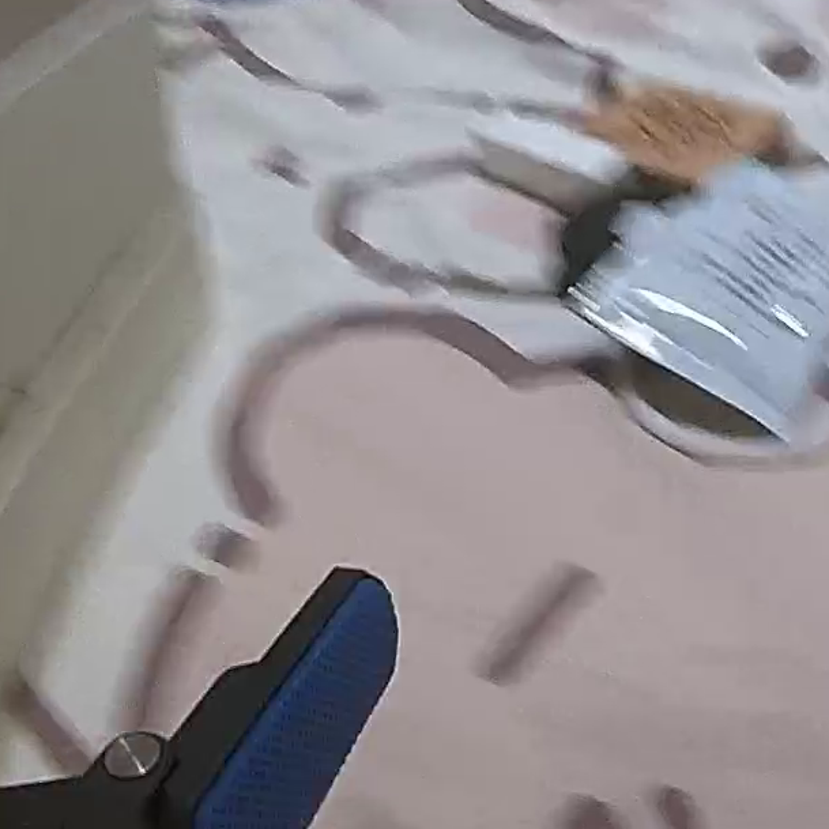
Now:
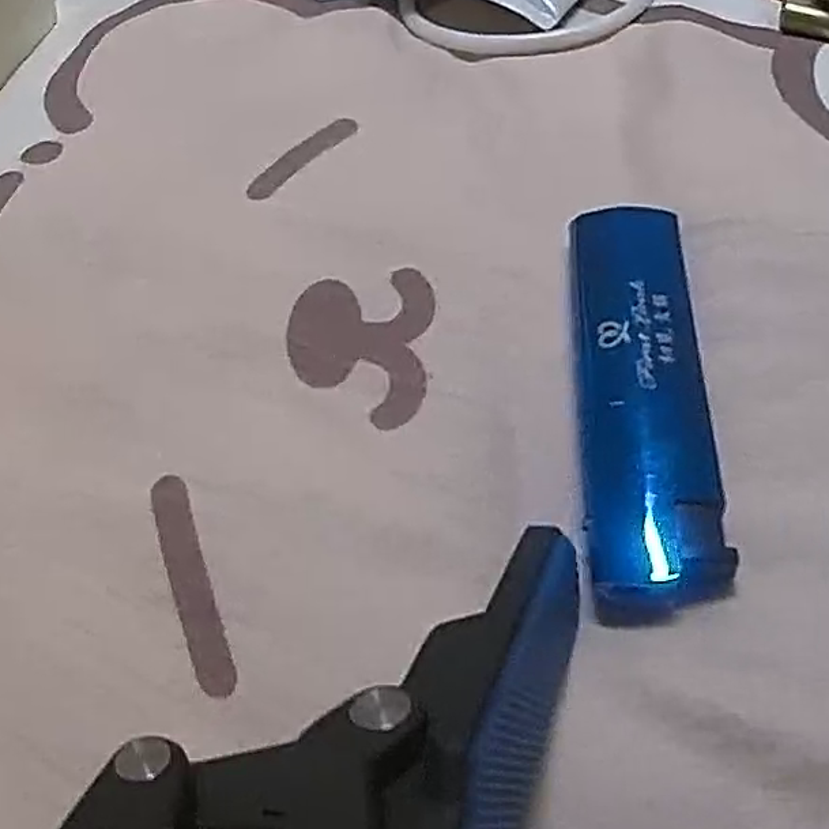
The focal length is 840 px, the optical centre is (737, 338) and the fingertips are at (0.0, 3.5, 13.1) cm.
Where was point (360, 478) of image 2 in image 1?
out of view
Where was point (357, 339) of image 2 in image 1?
out of view
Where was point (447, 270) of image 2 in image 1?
[709, 789]
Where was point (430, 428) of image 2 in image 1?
out of view
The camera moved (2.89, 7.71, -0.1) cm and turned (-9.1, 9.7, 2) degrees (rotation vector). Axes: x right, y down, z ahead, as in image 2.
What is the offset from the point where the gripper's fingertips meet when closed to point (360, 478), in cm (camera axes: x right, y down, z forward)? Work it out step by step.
Same point in image 1: out of view, so can't triangulate
Estimated depth ~ 12.3 cm
Right of the camera ~ -6.0 cm
Down from the camera ~ 2.2 cm
Offset = (right, down, depth) - fingertips = (-6.0, 2.2, 12.3) - (0.0, 3.5, 13.1) = (-6.0, -1.3, -0.8) cm
Would closing now pinch that exact spot? no
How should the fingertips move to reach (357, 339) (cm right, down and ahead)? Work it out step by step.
Same point in image 1: out of view, so can't triangulate
Estimated depth ~ 14.2 cm
Right of the camera ~ -6.9 cm
Down from the camera ~ 0.0 cm
Offset = (right, down, depth) - fingertips = (-6.9, 0.0, 14.2) - (0.0, 3.5, 13.1) = (-6.9, -3.5, 1.1) cm
Would closing now pinch that exact spot? no
